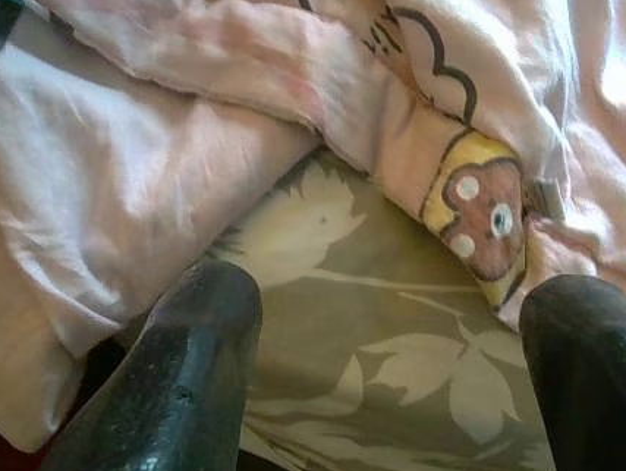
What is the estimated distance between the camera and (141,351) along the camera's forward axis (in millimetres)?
71

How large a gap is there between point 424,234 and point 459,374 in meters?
0.07

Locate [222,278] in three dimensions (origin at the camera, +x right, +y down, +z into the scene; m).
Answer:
(-0.015, 0.007, 0.096)

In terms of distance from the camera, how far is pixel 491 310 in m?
0.26

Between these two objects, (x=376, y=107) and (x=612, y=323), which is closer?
(x=612, y=323)

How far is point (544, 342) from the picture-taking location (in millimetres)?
90

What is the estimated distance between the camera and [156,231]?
0.26 m

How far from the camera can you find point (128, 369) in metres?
0.07

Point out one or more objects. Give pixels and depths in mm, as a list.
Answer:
- blanket (535, 47): 253 mm

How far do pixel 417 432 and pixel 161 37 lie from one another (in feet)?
0.73

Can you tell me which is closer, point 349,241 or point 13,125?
point 13,125

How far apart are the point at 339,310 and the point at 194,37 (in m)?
0.14

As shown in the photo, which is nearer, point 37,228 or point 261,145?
point 37,228

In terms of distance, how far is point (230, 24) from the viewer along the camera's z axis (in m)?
0.28

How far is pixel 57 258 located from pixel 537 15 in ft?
0.74

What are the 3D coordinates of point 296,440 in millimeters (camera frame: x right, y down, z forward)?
(-10, 125, 354)

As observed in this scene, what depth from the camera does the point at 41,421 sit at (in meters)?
0.26

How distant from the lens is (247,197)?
10.68 inches
